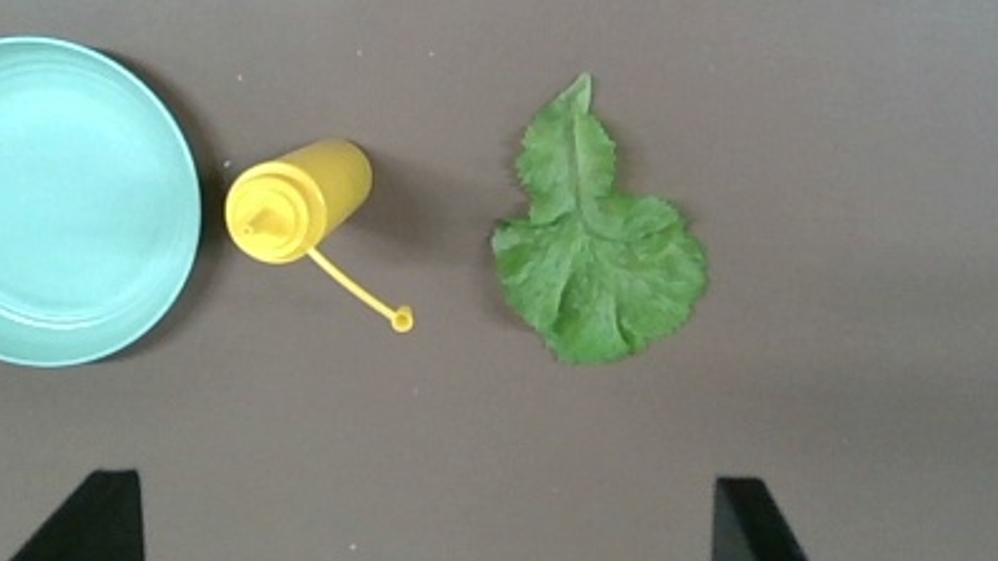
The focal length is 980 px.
the green lettuce leaf forward distance from tips along the approach axis:
0.410m
fingertips to the yellow squeeze bottle along approach axis:
0.281m
the green lettuce leaf side relative to gripper (left/right):
right
left-right and up-down from the tool axis to the yellow squeeze bottle:
left: 0.078m, then up: 0.001m
